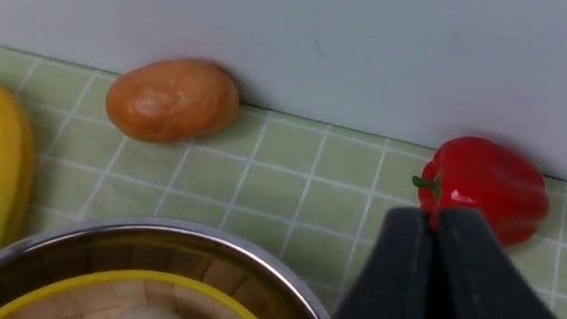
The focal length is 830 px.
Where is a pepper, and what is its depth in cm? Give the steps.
Location: (481, 178)
Opposite edges: (422, 173), (548, 207)
Size in the image = √((548 − 422)² + (207 − 173)²) = 131 px
Physical size ≈ 9.1 cm
Distance = focal length × physical size ÷ size in the image = 830 × 9.1 ÷ 131 = 57.7 cm
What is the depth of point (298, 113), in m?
0.66
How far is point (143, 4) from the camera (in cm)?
59.3
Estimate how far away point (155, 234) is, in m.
0.51
